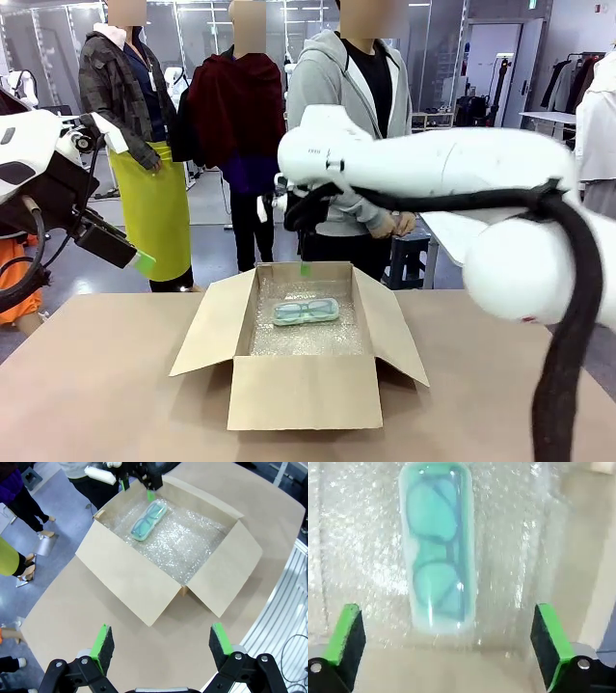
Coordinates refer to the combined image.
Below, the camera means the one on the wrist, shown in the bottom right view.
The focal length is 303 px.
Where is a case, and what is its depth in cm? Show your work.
Pixel: (438, 543)
Edges: (405, 549), (472, 545)
Apparent size = sqrt((472 - 405)^2 + (549 - 545)^2) = 67 px
Physical size ≈ 6.0 cm
Distance = focal length * physical size / apparent size = 303 * 6.0 / 67 = 27.1 cm
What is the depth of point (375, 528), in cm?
27.3
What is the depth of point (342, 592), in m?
0.289
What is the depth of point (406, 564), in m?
0.269
